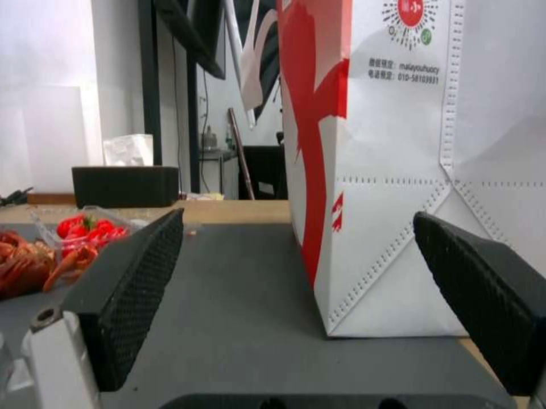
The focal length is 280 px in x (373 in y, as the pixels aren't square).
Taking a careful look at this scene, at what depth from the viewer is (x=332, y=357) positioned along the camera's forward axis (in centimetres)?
19.6

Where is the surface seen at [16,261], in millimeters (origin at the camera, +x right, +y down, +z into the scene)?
(-270, 45, 283)

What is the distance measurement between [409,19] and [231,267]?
0.273 meters

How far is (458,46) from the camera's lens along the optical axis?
189mm

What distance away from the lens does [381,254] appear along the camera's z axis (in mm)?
201

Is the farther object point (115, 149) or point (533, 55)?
point (115, 149)

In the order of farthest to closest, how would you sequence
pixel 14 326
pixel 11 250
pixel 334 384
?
pixel 11 250 > pixel 14 326 > pixel 334 384

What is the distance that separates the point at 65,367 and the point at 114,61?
94.2 cm

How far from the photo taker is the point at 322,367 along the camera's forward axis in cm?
18.8

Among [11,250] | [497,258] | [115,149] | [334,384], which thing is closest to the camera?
[497,258]

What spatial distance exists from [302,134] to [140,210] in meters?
0.542

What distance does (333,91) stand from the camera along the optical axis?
0.650 ft

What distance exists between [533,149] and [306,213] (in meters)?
0.174

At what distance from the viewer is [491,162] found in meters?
0.196

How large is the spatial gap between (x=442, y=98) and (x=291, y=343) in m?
0.175

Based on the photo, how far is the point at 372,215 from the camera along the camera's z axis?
0.198 meters

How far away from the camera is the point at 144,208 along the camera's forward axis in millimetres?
687

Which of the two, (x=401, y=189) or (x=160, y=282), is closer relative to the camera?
(x=160, y=282)

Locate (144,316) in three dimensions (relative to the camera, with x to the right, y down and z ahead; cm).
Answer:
(-4.2, 2.7, 8.8)

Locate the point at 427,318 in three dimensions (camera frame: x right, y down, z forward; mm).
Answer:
(116, 66, 207)

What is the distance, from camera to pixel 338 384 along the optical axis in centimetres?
17.4

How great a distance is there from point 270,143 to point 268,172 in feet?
0.709

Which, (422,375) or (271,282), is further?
(271,282)
